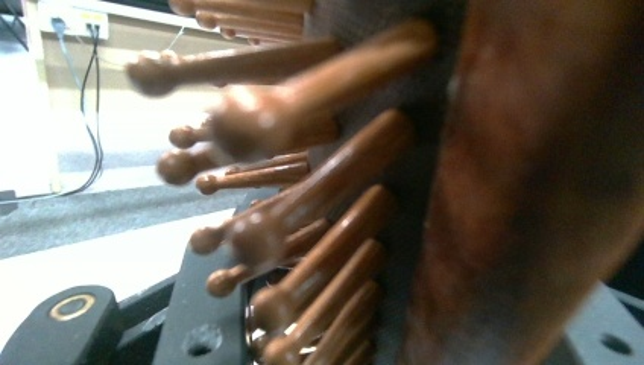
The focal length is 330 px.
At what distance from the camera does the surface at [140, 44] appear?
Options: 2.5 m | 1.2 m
1.2 m
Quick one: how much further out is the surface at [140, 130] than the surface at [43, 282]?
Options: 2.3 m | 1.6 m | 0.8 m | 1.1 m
1.1 m
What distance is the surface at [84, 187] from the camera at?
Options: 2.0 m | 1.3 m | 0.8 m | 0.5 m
1.3 m
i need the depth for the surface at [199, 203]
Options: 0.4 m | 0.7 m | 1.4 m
1.4 m
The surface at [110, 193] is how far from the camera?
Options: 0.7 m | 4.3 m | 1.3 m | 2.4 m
1.3 m
